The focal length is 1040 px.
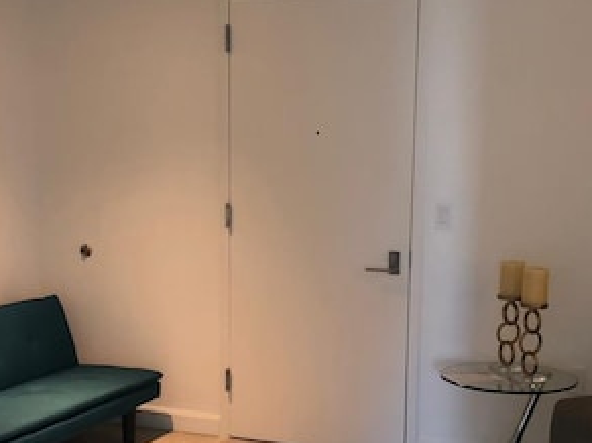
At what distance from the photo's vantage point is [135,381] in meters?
4.67

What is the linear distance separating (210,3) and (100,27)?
578 millimetres

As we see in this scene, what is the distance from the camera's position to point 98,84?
5.02 meters

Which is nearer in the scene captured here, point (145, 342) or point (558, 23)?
point (558, 23)

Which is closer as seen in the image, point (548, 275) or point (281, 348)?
point (548, 275)

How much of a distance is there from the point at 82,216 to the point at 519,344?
2.20m

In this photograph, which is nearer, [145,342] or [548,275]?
[548,275]

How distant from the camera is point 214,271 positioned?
4.90m

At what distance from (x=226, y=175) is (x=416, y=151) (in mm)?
899

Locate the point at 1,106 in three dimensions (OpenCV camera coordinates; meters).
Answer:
(-1.35, -0.52, 4.85)

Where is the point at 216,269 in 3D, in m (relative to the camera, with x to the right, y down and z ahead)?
(-0.37, 0.23, 4.89)

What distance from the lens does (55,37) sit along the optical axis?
200 inches

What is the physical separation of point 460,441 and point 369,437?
0.42m

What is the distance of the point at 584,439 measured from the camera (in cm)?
364

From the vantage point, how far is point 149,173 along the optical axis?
497 cm

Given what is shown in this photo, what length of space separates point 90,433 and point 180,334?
25.9 inches

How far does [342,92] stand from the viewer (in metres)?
4.58

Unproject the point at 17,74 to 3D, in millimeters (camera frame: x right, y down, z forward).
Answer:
(-1307, -687, 4966)

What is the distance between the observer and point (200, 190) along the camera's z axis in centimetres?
489

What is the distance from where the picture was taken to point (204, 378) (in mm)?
4981

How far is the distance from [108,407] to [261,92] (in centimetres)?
154
